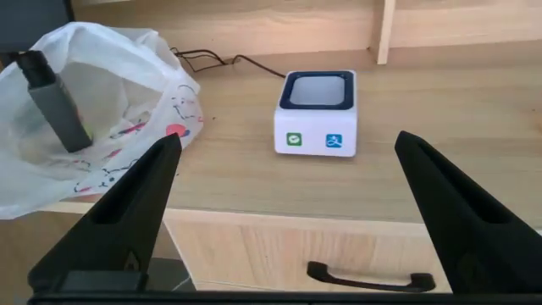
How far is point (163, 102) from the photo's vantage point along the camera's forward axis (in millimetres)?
394

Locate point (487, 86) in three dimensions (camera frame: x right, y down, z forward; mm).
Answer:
(347, -110, 436)

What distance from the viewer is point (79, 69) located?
0.445m

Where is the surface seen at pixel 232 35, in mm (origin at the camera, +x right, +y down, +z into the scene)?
(-88, -289, 664)

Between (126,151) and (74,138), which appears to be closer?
(126,151)

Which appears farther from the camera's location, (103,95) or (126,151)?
(103,95)

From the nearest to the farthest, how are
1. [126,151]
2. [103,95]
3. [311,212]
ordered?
1. [311,212]
2. [126,151]
3. [103,95]

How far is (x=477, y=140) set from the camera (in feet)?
1.098

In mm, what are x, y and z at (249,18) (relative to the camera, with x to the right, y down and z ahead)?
(-45, -315, 633)

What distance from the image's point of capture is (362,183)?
298 mm

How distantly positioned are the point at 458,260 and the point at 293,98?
28.1 centimetres

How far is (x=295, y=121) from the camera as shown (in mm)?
317

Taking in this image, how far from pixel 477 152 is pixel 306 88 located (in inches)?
8.30

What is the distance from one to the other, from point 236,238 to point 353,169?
15.3 centimetres

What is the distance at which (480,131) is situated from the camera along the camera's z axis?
1.136 ft

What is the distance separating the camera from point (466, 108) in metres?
0.394

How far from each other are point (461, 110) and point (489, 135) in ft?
0.206

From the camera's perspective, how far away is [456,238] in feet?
0.258

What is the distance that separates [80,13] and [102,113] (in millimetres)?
394

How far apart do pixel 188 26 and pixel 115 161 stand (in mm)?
465

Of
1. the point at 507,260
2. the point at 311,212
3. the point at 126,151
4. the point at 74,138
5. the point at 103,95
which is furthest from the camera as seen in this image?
the point at 103,95

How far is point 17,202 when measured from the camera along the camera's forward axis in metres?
0.274
